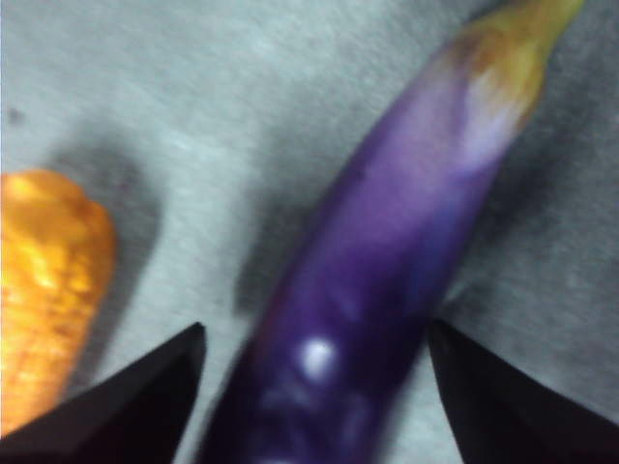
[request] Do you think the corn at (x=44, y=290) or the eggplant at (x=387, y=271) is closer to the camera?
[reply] The eggplant is closer to the camera.
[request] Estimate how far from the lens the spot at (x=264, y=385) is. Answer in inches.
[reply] 3.6 in.
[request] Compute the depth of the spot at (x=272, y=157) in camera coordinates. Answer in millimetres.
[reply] Approximately 130 mm.
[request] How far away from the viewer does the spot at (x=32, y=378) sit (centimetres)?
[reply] Approximately 12.8 cm.
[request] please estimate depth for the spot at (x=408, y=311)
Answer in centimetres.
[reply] Looks like 9.4 cm.
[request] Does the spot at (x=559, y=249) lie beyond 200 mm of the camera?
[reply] No.
